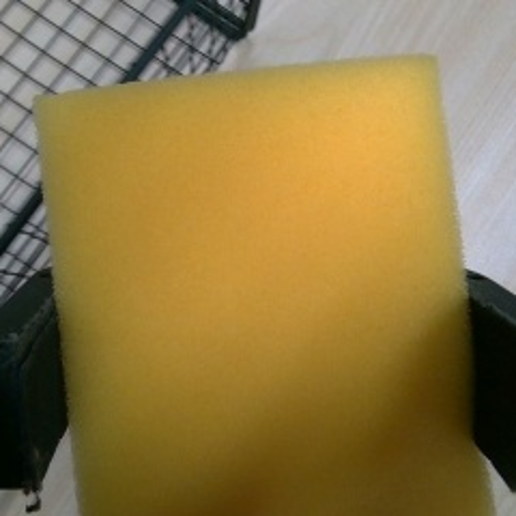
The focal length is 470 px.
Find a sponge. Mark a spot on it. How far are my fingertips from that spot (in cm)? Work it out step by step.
Where the fingertips would meet: at (255, 284), depth ≈ 11.2 cm
Sponge: at (254, 237), depth ≈ 6.8 cm
Ahead = object depth - fingertip depth = 6.8 - 11.2 = -4.4 cm
Right of the fingertips ≈ -0.4 cm
Down from the fingertips ≈ -1.0 cm
Distance = √(ahead² + right² + down²) = √((-4.4)² + (-0.4)² + (-1.0)²) = 4.5 cm
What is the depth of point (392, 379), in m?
0.071
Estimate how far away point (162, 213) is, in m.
0.068
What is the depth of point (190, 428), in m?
0.070
